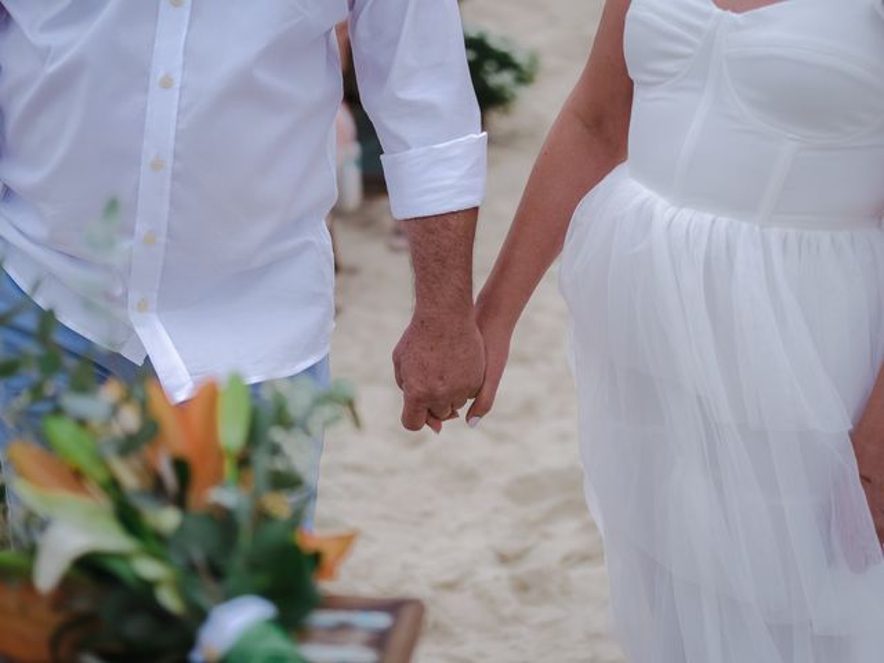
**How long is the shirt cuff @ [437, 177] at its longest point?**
Best guess, 0.11 m.

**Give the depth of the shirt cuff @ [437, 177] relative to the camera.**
2.44 m, roughly.

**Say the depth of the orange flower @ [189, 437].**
1.70 m.

